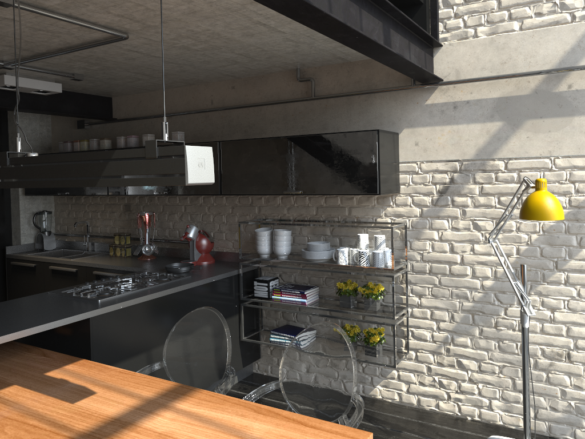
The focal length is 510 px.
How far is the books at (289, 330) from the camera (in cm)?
385.5
